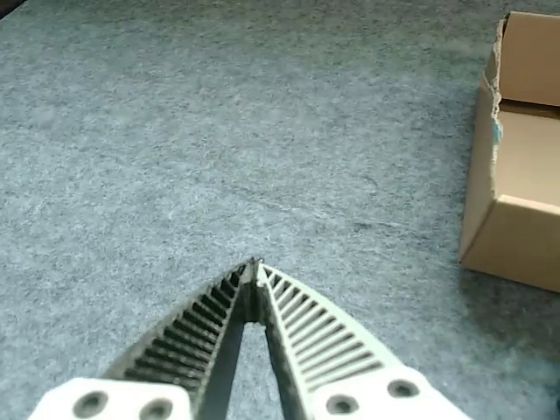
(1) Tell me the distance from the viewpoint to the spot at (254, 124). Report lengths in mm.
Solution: Around 280 mm.
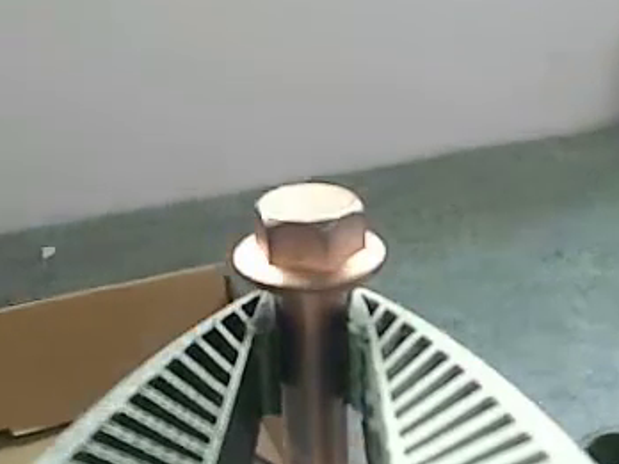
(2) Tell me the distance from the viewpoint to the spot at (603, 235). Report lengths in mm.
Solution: Around 506 mm.
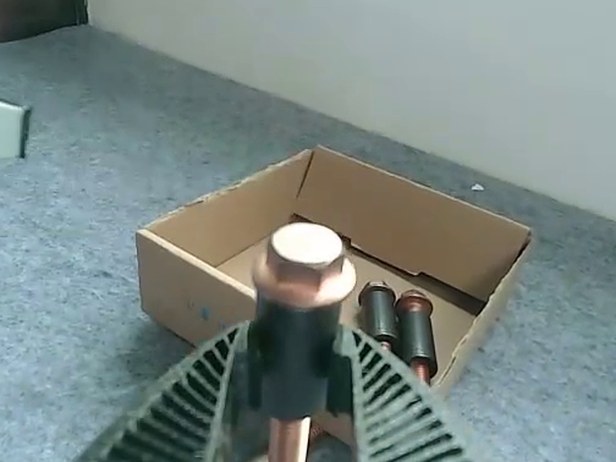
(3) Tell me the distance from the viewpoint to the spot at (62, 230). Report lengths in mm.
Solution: Around 360 mm.
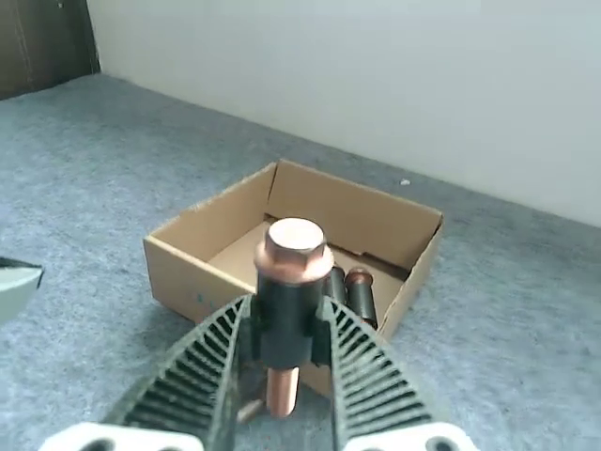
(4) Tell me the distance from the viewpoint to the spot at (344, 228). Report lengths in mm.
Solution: Around 351 mm.
